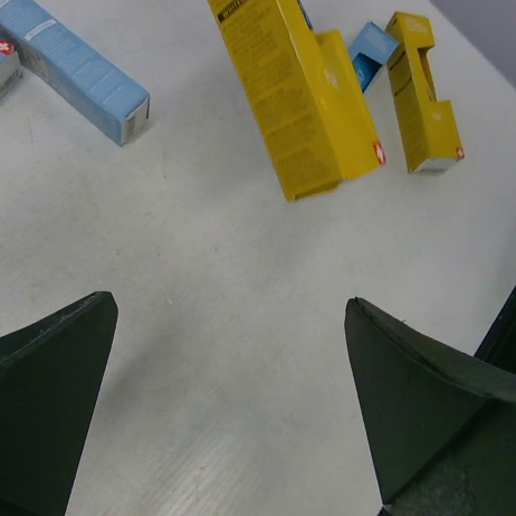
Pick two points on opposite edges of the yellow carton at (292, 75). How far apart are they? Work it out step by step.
True size ~ 4.6 cm
Opposite edges: (247, 94), (348, 54)
Size in pixels = sqrt((348 - 247)**2 + (94 - 54)**2) = 109 px
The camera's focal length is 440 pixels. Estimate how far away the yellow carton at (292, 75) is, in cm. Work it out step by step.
Depth = focal length * true size / size in pixels = 440 * 4.6 / 109 = 18.6 cm
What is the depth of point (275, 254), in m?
0.35
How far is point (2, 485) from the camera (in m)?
0.08
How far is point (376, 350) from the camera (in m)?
0.12
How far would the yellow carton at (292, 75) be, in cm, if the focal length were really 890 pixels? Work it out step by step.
Depth = focal length * true size / size in pixels = 890 * 4.6 / 109 = 37.6 cm
